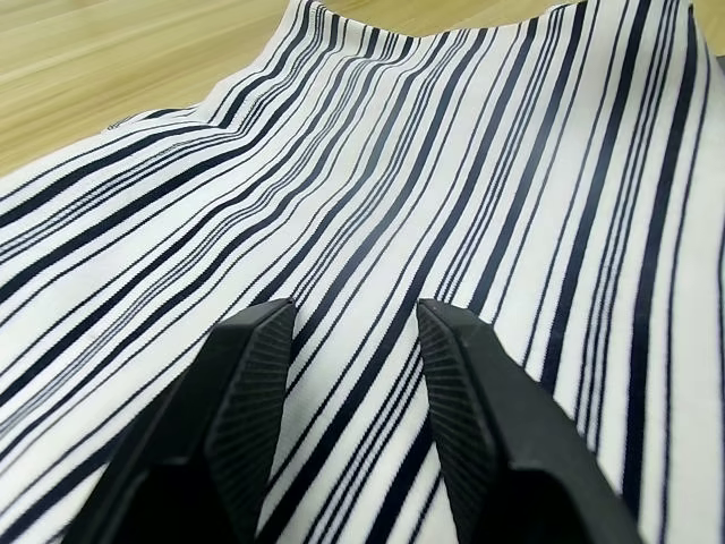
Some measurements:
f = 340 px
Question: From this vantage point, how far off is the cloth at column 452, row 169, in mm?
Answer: 142 millimetres.

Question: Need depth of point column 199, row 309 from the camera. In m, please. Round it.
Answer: 0.10 metres.

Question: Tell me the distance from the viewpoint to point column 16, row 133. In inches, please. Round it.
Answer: 6 inches.

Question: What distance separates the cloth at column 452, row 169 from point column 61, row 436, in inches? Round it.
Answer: 6 inches.

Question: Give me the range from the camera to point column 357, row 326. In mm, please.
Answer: 103 millimetres.

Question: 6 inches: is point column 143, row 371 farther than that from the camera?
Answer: No.

